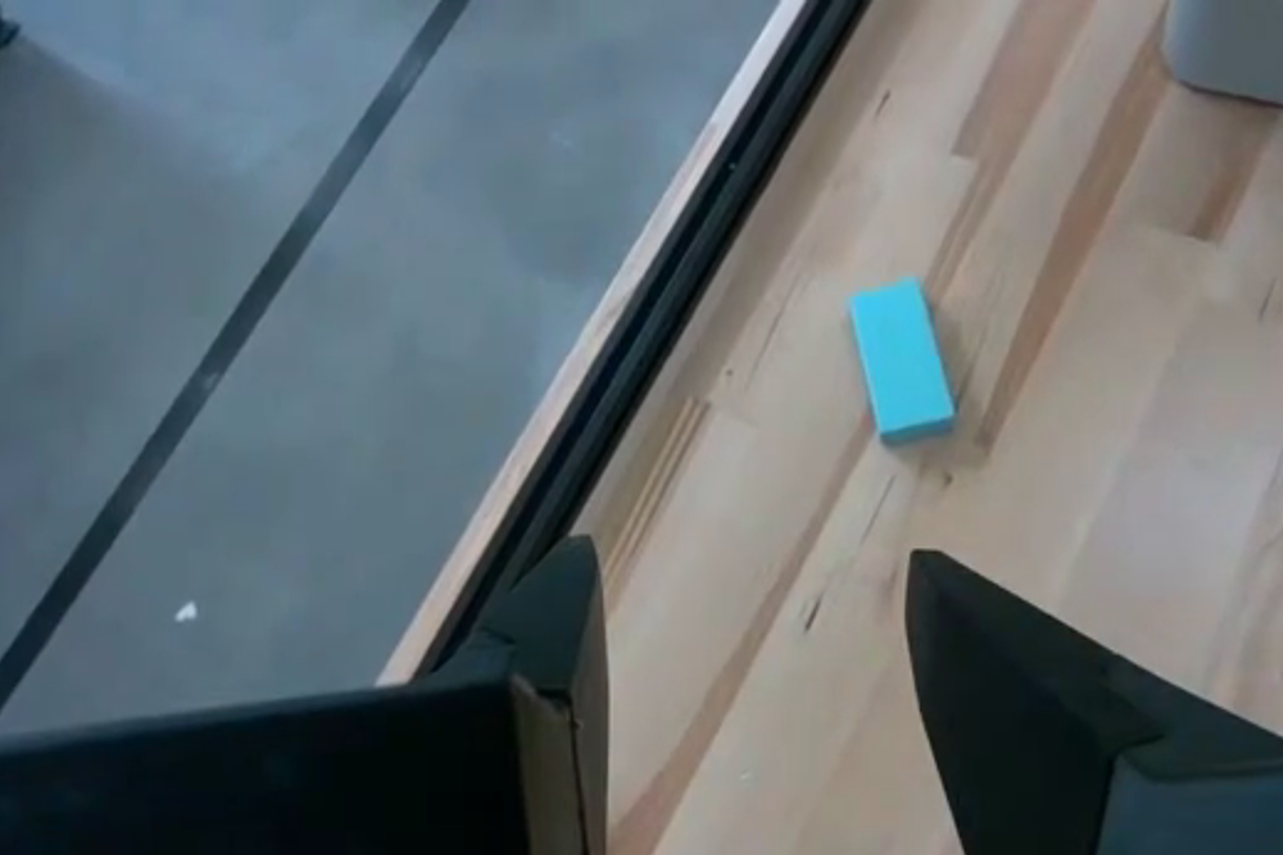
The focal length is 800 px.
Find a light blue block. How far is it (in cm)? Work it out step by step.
Location: (901, 362)
Edge pixels: (881, 284), (920, 435)
Span in pixels = √((920 - 881)² + (435 - 284)²) = 156 px
Actual span ≈ 6.3 cm
Depth = focal length × actual span / span in pixels = 800 × 6.3 / 156 = 32.3 cm
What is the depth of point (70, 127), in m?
1.976
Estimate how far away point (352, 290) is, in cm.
157.8
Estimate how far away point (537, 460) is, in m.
0.327
